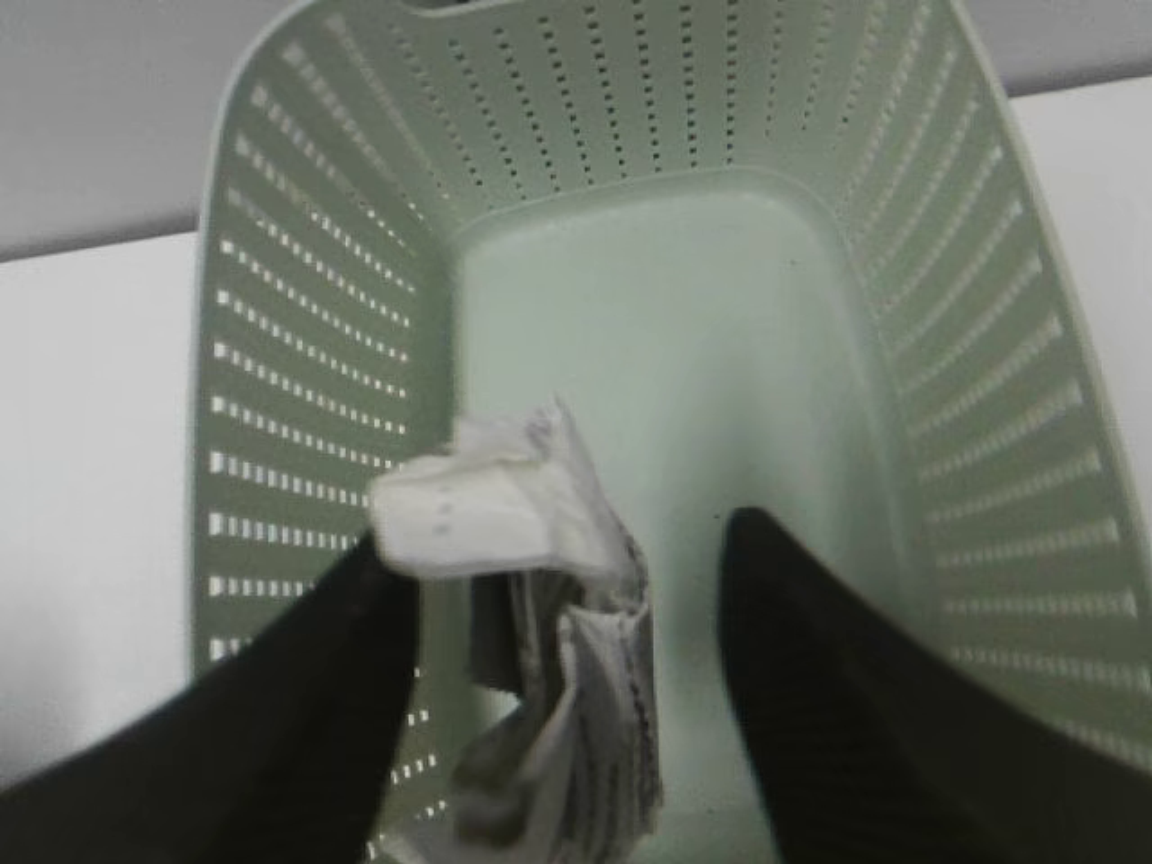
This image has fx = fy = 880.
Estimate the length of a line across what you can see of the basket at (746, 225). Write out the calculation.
True size ≈ 15.5 cm
Edge pixels: (197, 430), (1111, 430)
Size in the image = 1111 - 197 = 914 px
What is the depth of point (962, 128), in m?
0.168
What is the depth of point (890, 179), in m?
0.196
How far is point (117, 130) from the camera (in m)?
0.221
